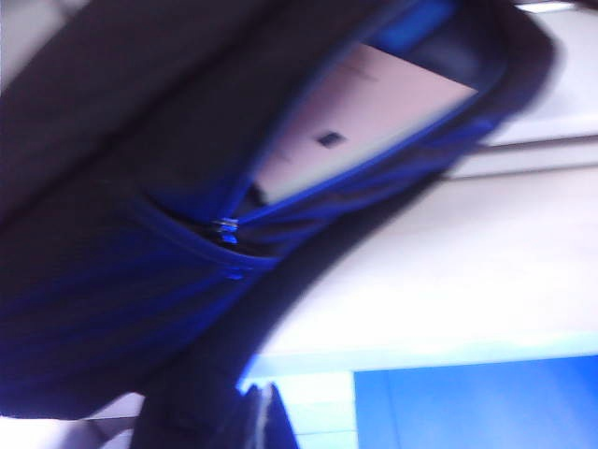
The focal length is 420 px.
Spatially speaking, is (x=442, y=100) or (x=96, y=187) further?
(x=442, y=100)

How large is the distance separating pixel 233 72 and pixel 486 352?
8.58 inches

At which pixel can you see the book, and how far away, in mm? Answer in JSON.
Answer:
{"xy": [374, 113], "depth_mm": 287}

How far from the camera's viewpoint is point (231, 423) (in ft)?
0.266

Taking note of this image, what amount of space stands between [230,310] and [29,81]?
20.9cm

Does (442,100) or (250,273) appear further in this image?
(442,100)

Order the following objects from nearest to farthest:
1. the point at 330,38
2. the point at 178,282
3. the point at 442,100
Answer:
the point at 330,38 → the point at 178,282 → the point at 442,100

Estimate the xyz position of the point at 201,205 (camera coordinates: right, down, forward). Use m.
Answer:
(-0.052, -0.010, 0.208)

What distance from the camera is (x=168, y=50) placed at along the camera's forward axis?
0.239 meters

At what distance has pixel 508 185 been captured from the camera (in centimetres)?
36.7

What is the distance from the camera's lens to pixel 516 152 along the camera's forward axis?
0.359m

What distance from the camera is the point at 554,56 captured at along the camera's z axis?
27.5cm

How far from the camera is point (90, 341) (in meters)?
0.220

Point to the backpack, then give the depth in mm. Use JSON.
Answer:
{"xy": [140, 235], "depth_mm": 206}

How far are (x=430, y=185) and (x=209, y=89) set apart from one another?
0.158 meters

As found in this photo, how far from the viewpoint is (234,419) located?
0.269 feet

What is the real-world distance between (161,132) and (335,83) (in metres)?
0.157

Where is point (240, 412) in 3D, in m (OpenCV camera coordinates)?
(-0.013, 0.037, 0.084)

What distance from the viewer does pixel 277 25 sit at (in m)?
0.214
